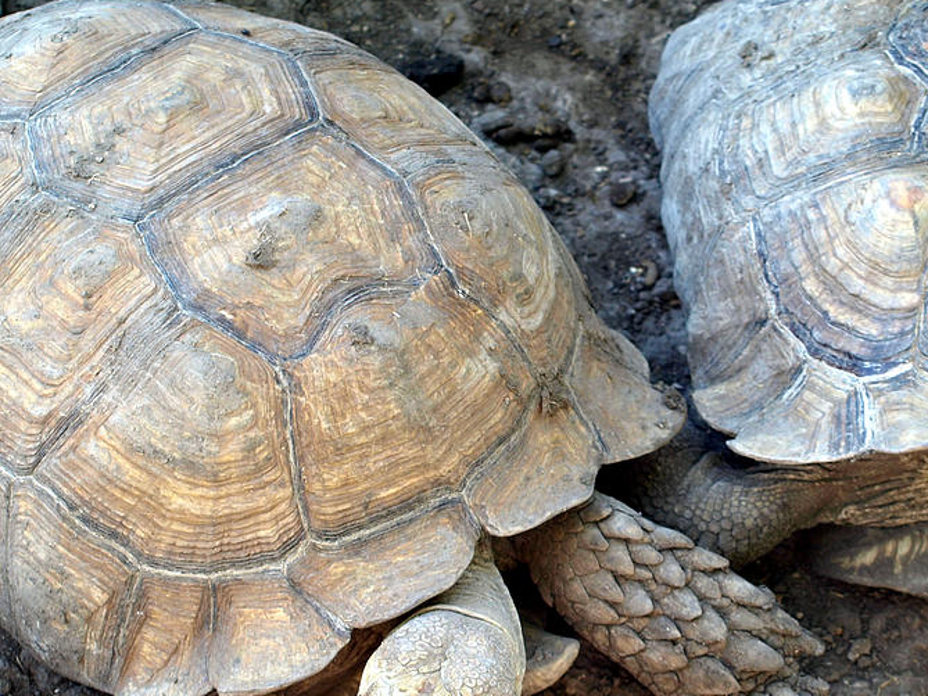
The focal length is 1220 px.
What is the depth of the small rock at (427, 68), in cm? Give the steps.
Endpoints: (409, 51), (458, 85)
Real size ≈ 22.2 cm
Size in pixels = √((458 − 409)² + (85 − 51)²) = 60 px
Distance = focal length × real size / size in pixels = 1220 × 22.2 / 60 = 451.4 cm
